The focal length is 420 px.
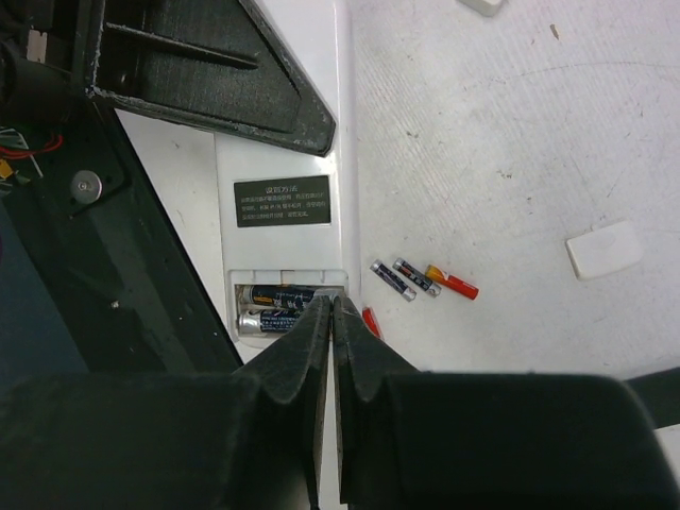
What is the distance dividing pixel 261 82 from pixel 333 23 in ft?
0.102

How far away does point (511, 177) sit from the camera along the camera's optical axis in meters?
0.326

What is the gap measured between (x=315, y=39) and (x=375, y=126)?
20.2 cm

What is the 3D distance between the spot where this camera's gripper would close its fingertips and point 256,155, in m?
0.060

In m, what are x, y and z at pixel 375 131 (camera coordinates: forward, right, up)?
(0.337, 0.030, 0.099)

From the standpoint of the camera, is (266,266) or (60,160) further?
(60,160)

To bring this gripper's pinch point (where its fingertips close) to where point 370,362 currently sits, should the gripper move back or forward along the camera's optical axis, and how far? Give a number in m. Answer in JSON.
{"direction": "back", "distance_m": 0.063}

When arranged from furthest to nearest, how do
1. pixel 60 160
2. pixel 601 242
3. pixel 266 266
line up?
pixel 60 160 → pixel 601 242 → pixel 266 266

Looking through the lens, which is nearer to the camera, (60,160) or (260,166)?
(260,166)

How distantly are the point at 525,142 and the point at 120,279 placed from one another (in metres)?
0.361

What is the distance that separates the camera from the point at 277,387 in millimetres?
72

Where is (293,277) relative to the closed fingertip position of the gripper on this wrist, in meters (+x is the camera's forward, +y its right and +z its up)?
(0.008, -0.014, 0.010)

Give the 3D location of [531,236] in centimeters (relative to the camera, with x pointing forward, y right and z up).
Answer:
(32.7, 15.2, 1.3)

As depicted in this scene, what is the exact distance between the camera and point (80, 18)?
0.432ft

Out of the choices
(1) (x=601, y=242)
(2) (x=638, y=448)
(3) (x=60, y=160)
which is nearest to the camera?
(2) (x=638, y=448)

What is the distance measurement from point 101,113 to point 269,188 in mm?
297

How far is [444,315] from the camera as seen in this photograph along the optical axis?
33.9cm

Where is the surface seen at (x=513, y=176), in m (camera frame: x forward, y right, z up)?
(0.325, 0.137, 0.060)

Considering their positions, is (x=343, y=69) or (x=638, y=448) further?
(x=343, y=69)

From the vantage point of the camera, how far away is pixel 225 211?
0.517 ft

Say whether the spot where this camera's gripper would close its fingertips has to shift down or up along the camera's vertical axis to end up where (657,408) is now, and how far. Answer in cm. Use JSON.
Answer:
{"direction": "down", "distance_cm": 9.7}

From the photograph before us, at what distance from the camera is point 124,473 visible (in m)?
0.029

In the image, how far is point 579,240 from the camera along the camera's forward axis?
12.58 inches

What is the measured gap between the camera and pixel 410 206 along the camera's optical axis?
33.7cm

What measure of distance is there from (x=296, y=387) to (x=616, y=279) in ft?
1.095

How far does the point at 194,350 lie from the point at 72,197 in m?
0.174

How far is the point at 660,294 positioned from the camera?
317 millimetres
